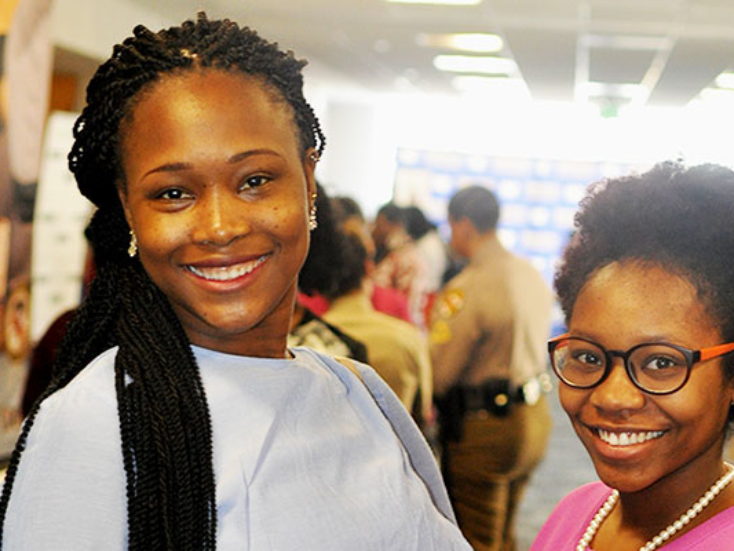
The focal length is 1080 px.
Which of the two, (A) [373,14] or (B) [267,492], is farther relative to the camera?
(A) [373,14]

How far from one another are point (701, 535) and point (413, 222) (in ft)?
23.9

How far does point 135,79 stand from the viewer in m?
1.23

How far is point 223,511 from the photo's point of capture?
45.7 inches

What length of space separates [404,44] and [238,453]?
9.38m

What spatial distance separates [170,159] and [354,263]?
2373mm

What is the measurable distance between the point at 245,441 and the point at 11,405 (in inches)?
105

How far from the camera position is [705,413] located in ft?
4.35

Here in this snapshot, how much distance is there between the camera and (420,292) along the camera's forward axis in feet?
25.4

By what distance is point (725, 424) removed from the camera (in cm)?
138

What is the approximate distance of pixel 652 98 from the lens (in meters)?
13.7

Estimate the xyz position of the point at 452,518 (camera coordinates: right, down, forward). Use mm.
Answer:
(114, 325, 1447)

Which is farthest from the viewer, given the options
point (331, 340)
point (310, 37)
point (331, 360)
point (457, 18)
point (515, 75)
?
point (515, 75)

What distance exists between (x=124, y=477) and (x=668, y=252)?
2.31ft

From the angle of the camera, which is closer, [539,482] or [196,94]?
[196,94]

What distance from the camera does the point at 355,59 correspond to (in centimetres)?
1173

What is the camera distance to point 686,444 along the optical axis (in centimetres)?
133

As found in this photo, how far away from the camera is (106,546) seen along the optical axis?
1.10 metres

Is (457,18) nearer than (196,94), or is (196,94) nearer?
(196,94)

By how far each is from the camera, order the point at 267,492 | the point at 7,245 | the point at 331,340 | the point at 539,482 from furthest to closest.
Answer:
the point at 539,482 > the point at 7,245 > the point at 331,340 > the point at 267,492

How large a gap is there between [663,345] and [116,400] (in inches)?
25.3

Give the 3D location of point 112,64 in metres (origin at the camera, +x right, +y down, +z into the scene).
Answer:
(-0.30, -0.25, 1.27)

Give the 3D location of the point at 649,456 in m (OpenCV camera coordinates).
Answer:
(0.35, 0.22, 1.34)
